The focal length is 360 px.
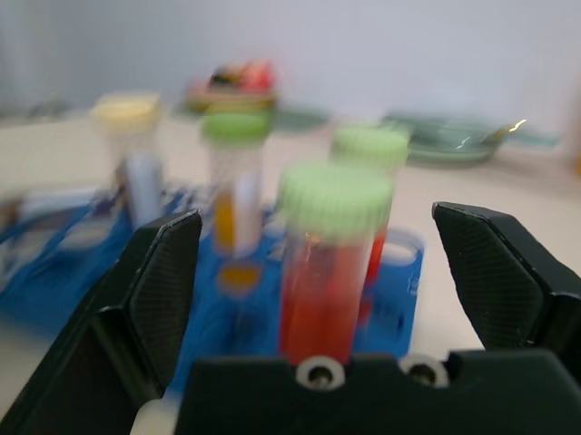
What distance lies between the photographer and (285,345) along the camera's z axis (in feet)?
0.396

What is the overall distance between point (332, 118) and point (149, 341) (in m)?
0.711

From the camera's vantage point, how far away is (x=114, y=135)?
19.9 centimetres

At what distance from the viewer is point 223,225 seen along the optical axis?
19.9 centimetres

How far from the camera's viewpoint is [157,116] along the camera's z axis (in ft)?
0.677

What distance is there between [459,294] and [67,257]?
19.8 cm

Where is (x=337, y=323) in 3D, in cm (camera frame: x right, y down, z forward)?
(1.6, 3.5, 11.6)

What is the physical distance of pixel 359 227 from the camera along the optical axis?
9.3 centimetres

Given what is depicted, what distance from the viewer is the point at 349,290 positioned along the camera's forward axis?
11.1 cm

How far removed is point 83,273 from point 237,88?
2.108 feet

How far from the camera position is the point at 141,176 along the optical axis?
0.213 metres

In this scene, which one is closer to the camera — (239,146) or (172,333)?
(172,333)

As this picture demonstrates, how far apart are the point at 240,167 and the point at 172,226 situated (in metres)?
0.102

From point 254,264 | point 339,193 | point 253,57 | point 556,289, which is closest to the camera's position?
point 556,289

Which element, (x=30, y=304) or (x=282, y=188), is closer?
(x=282, y=188)

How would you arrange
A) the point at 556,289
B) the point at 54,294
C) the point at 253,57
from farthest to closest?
the point at 253,57 → the point at 54,294 → the point at 556,289

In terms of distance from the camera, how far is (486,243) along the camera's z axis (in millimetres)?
78

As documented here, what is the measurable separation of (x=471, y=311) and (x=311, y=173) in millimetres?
54

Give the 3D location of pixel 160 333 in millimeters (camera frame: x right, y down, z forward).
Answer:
(-25, 24, 71)

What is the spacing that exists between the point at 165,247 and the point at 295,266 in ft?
0.147

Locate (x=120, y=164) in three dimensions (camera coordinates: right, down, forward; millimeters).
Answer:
(-98, -30, 209)

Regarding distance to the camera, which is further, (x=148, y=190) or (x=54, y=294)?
(x=148, y=190)

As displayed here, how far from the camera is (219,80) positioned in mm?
744
